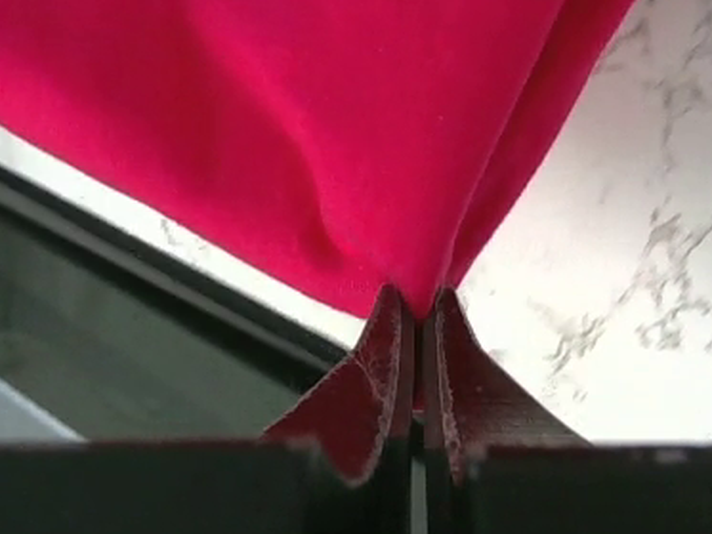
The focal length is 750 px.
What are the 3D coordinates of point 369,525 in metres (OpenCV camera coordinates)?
(0.001, 0.016, 0.048)

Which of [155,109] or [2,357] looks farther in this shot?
[2,357]

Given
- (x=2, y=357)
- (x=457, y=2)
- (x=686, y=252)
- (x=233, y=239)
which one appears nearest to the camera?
(x=457, y=2)

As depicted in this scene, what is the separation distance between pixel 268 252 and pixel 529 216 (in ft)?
0.291

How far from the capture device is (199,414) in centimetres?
35.5

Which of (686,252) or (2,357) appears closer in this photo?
(686,252)

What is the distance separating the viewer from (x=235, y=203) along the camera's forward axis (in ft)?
0.512

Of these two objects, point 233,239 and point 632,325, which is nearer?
point 233,239

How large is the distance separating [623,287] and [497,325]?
4.6cm

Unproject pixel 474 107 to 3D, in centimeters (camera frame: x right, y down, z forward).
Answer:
(2.1, -2.8, 12.7)

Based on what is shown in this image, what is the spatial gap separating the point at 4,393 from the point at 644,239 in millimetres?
397

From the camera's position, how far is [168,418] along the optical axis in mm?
371

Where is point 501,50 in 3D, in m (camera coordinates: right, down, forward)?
(0.026, -0.038, 0.127)

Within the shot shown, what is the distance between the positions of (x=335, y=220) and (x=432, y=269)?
0.074 feet

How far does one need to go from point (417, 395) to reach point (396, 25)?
0.239ft

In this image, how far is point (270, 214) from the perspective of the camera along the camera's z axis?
153 millimetres

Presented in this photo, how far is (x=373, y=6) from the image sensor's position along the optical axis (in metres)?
0.137

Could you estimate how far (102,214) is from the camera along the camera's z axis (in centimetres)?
33.8

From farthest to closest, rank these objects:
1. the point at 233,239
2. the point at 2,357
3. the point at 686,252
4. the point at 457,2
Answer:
the point at 2,357
the point at 686,252
the point at 233,239
the point at 457,2

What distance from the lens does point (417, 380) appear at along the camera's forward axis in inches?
3.90

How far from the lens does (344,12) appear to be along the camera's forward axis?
140 millimetres

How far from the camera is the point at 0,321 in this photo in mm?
429

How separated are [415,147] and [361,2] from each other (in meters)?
0.031
